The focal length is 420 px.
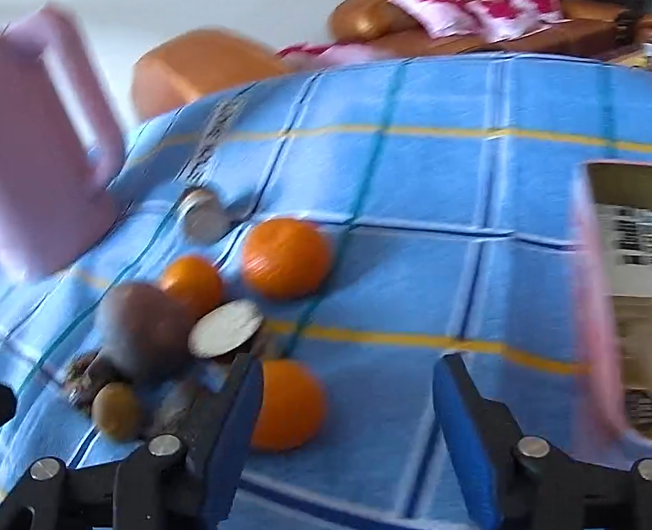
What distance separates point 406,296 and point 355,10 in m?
2.334

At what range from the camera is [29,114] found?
0.852 feet

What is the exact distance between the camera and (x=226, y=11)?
6.237 ft

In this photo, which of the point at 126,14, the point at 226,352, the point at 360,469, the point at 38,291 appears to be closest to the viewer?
the point at 360,469

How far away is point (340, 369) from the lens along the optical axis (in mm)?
176

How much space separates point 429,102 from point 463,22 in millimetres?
1967

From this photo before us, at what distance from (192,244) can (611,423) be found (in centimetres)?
26.4

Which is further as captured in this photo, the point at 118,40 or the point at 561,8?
the point at 561,8

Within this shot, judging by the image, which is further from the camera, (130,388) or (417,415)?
(130,388)

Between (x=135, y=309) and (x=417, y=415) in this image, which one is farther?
(x=135, y=309)

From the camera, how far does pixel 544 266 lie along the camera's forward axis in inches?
7.52

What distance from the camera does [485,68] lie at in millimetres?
267

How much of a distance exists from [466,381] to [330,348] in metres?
0.095

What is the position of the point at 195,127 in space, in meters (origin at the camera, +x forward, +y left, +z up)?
(0.364, 0.123, 0.127)

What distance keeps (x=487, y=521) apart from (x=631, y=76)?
0.983 feet

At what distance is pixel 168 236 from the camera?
0.298 metres

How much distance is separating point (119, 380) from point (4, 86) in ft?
0.819

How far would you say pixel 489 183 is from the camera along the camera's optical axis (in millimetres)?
236

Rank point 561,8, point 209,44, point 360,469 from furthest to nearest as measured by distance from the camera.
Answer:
point 561,8 > point 209,44 > point 360,469

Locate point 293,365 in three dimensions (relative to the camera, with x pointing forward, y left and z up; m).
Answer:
(0.154, 0.012, -0.037)

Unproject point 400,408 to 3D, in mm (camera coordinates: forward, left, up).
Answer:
(151, -28, -54)

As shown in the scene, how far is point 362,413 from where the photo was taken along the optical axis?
0.509ft

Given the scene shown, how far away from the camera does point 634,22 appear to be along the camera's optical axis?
216.9 centimetres
